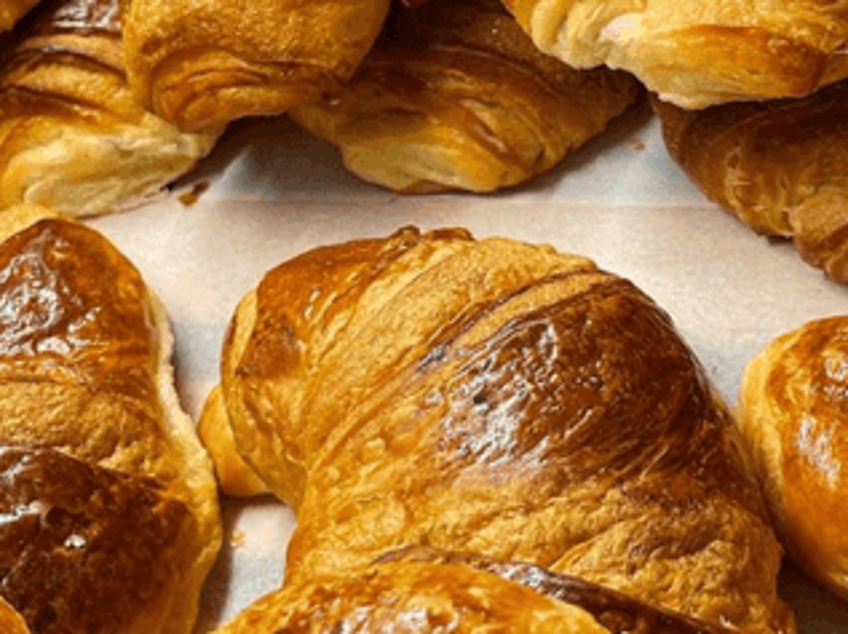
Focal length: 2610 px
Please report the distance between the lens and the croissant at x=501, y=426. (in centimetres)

43.4

